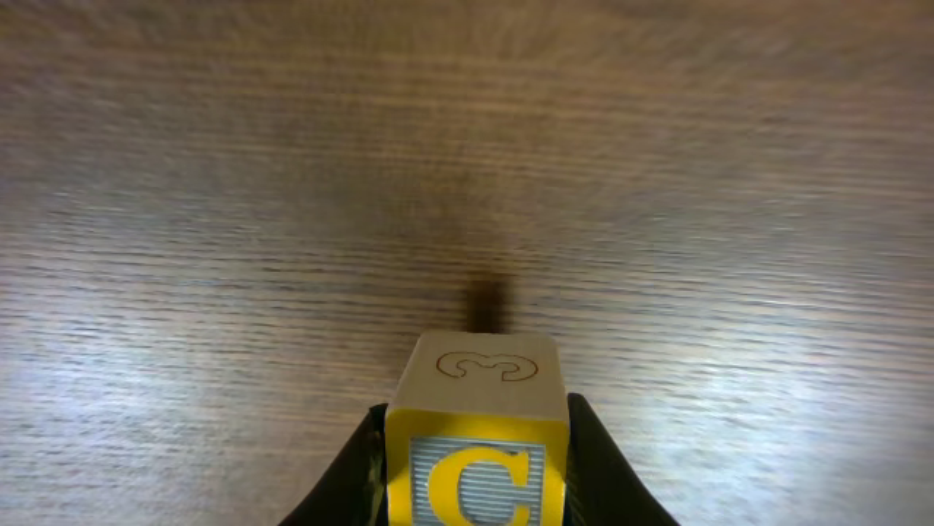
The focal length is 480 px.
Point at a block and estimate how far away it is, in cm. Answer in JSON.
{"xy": [477, 428], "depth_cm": 7.4}
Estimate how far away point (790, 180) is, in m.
0.104
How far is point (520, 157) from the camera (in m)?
0.104
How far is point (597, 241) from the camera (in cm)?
10.9
